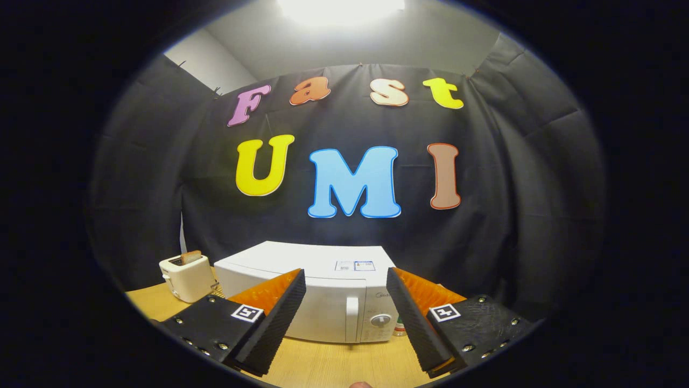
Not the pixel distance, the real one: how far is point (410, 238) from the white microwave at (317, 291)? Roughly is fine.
0.46 m

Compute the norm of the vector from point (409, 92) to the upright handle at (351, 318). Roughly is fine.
1.00 m

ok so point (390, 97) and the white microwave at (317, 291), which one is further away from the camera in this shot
point (390, 97)

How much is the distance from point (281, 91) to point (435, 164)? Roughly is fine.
0.94 m

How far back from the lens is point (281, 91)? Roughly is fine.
0.78 m

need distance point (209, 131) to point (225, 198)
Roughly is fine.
0.59 m

